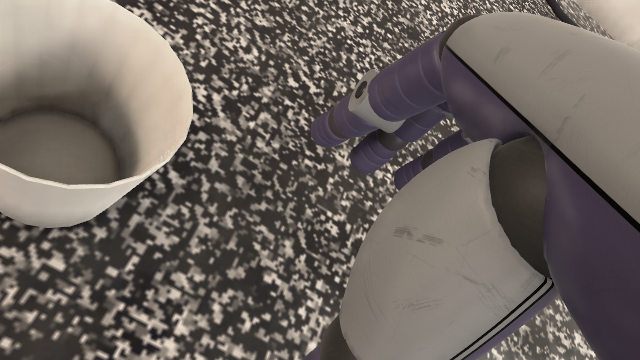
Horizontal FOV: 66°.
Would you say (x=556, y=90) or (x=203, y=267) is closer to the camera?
(x=556, y=90)

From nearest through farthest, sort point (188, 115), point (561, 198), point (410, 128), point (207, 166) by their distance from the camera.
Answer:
1. point (561, 198)
2. point (410, 128)
3. point (188, 115)
4. point (207, 166)

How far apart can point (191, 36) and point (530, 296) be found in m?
0.355

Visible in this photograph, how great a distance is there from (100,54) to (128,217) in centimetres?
9.5

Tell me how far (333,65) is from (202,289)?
0.248 meters

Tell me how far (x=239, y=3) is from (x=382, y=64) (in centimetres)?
15.6

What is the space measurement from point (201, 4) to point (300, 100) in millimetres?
111

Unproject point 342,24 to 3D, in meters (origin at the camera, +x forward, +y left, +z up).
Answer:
(0.492, -0.022, 0.155)

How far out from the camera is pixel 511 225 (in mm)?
78

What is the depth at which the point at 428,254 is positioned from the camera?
0.273ft

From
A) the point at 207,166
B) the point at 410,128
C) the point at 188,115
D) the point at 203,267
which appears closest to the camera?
the point at 410,128

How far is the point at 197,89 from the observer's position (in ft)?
1.193

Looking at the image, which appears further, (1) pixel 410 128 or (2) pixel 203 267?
(2) pixel 203 267

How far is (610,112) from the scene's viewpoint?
0.226 feet

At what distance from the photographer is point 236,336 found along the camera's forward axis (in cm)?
30.1

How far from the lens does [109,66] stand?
0.273 metres

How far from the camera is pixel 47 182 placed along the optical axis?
0.193 meters

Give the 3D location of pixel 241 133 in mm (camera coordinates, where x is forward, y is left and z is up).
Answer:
(368, 59, 35)

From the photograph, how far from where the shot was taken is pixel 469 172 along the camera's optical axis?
0.270 feet

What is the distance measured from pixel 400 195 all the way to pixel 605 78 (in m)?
0.038

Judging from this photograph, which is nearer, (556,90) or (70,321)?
(556,90)

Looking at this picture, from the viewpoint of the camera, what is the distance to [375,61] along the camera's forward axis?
0.495m

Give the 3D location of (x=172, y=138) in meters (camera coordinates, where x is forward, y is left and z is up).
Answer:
(0.247, 0.074, 0.021)
